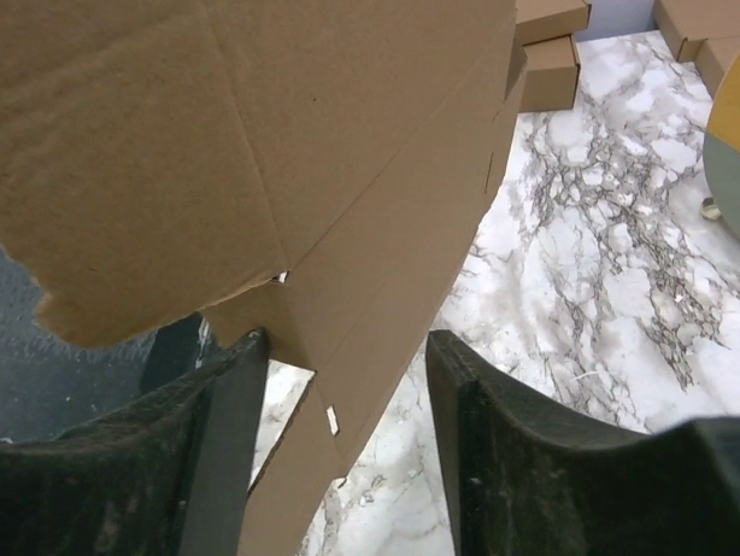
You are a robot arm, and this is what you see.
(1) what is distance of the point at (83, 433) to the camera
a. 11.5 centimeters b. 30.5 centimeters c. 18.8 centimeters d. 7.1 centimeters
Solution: d
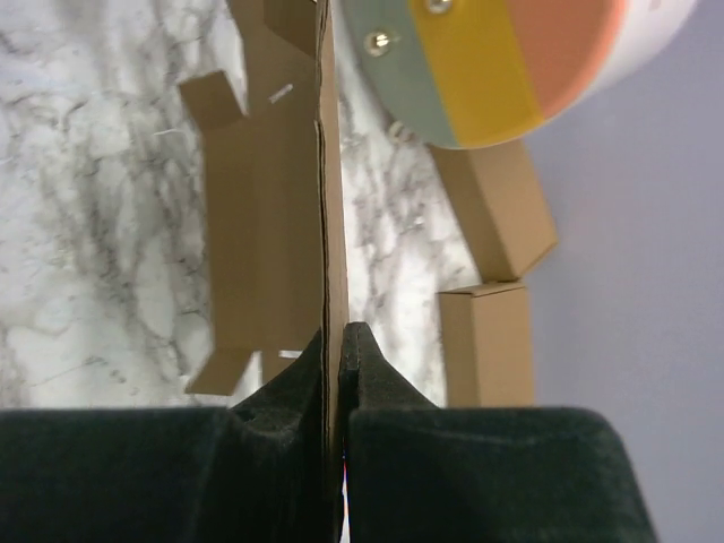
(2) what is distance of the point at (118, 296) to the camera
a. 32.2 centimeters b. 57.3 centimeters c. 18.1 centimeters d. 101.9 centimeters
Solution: a
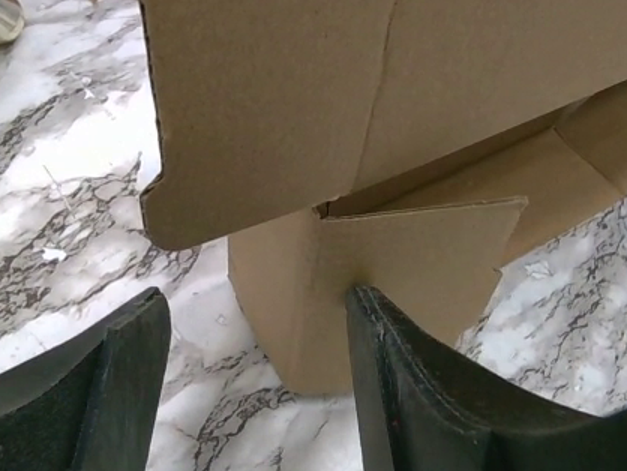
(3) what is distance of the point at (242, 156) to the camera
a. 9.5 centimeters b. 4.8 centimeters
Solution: a
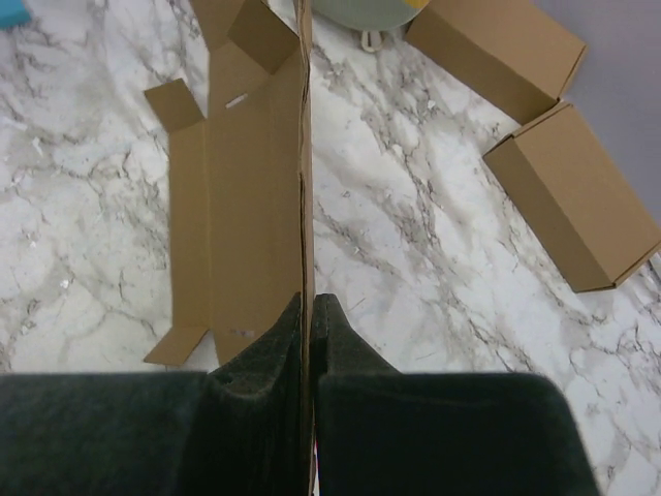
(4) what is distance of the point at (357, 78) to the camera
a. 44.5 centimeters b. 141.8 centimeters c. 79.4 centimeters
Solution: a
